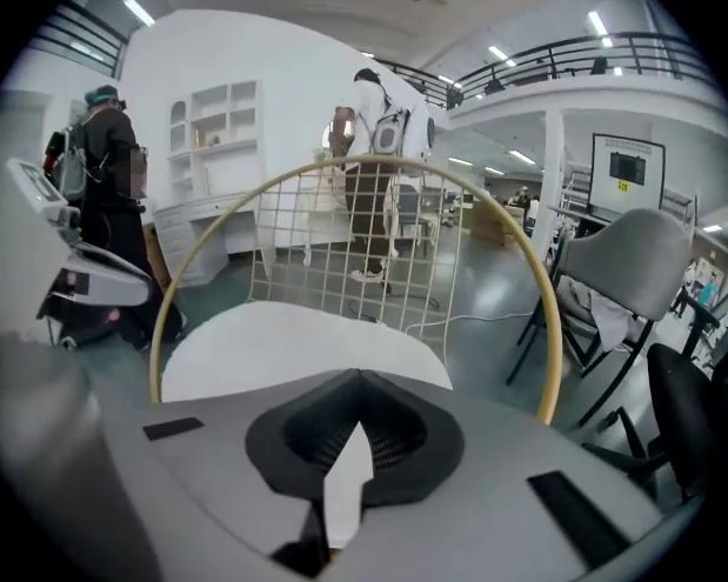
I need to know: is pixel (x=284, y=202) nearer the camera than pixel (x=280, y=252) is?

Yes.

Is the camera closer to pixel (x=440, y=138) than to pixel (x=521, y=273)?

No.

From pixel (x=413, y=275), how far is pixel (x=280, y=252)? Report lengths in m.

1.51 m.

